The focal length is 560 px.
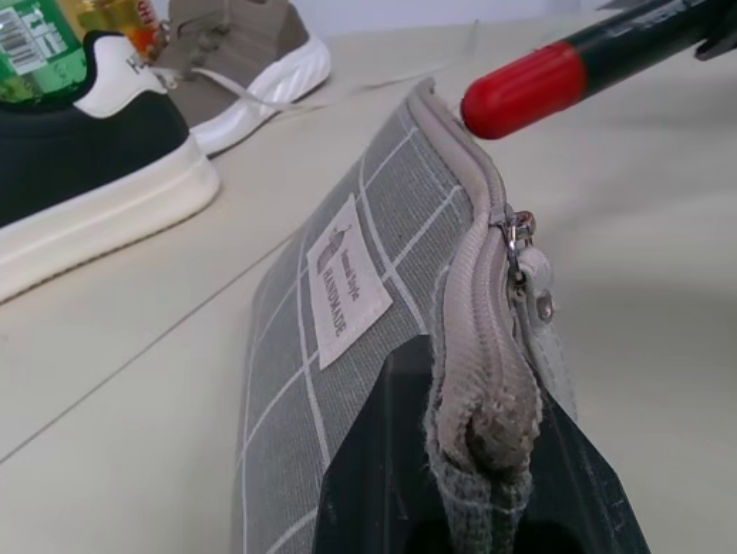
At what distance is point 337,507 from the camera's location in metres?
0.062

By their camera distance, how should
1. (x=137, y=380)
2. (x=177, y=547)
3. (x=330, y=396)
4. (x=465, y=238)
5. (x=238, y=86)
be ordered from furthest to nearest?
1. (x=238, y=86)
2. (x=137, y=380)
3. (x=177, y=547)
4. (x=330, y=396)
5. (x=465, y=238)

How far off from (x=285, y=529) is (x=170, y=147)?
0.930 ft

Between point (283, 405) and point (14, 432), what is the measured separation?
0.144 m

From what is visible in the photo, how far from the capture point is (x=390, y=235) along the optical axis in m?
0.139

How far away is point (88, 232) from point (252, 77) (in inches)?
8.33

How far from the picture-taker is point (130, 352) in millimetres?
254

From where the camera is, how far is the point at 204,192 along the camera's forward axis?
14.42 inches

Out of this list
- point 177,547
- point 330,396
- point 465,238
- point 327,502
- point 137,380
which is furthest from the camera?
point 137,380

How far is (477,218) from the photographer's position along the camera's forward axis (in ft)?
0.340

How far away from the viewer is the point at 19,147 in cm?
31.1

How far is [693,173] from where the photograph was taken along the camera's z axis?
261 mm

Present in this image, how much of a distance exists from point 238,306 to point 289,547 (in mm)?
157

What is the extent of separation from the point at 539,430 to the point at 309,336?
0.095m

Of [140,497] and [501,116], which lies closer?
[501,116]

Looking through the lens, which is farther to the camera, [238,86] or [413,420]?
[238,86]

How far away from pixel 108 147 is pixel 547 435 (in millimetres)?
327

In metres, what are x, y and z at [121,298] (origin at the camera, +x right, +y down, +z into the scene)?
(-0.129, 0.011, 0.299)

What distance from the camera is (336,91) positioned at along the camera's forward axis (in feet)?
1.717

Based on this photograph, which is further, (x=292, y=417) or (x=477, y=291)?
(x=292, y=417)

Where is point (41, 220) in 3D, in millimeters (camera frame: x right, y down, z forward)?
(-182, -32, 322)

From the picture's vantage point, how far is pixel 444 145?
13.4 cm

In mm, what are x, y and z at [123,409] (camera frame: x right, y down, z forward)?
(-96, 52, 221)
